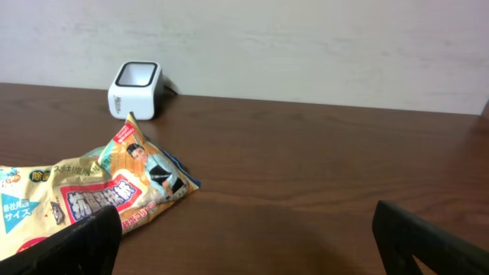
From the hand's current position, the snack bag @ <136, 179> is to the left.
The forward distance from the fingertips along the approach axis to the small white box @ <136, 88> is 39 cm.
The horizontal offset in the image from the tool tip to the small white box @ <136, 88> is 20 cm left.
Ignoring sideways offset, the snack bag @ <136, 179> is ahead of the fingertips along the gripper's axis by 16 cm.
